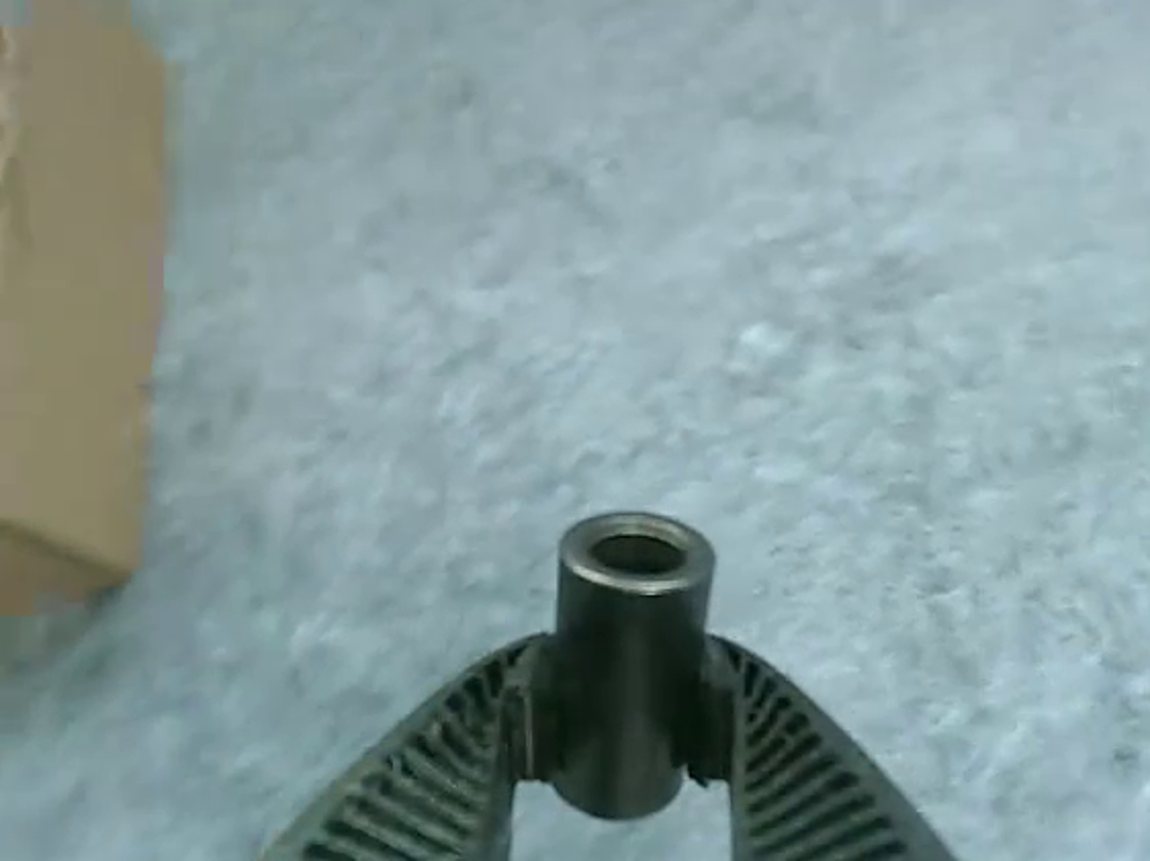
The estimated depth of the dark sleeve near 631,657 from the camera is 4 inches.
